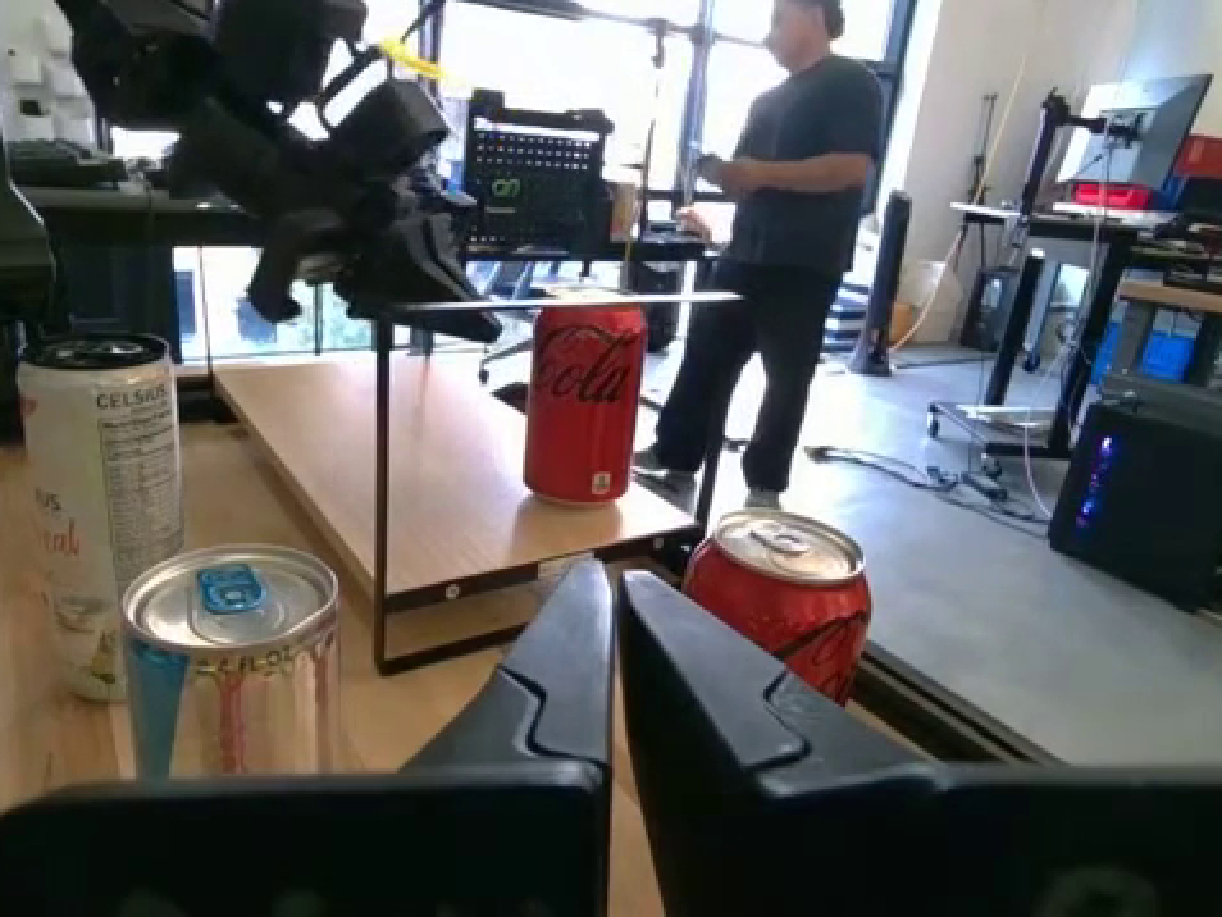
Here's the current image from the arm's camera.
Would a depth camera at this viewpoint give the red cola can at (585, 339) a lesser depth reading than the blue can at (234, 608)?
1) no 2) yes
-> 1
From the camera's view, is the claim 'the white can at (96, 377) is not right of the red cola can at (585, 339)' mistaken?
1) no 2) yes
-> 1
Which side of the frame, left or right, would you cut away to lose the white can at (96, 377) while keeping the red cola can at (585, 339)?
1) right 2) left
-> 2
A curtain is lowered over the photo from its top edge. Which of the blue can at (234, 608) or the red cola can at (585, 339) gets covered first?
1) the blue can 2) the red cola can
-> 2
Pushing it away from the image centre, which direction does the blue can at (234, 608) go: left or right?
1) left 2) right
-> 1
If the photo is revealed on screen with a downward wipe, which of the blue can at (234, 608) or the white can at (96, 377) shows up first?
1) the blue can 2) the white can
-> 2
